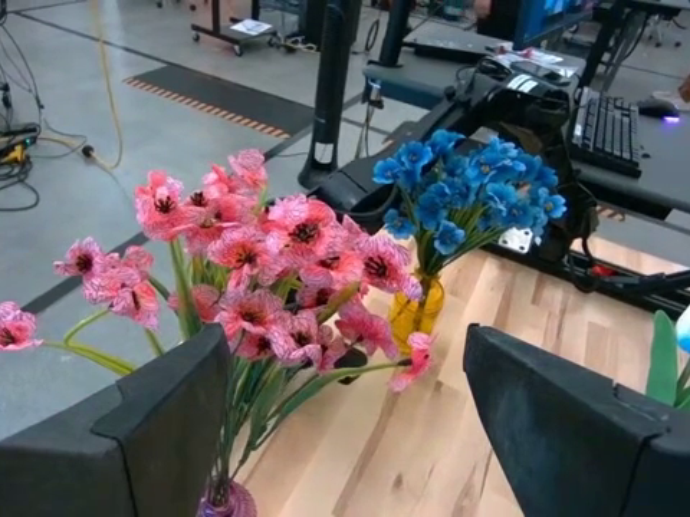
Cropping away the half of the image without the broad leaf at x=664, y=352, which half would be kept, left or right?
right

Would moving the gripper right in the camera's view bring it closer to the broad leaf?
yes

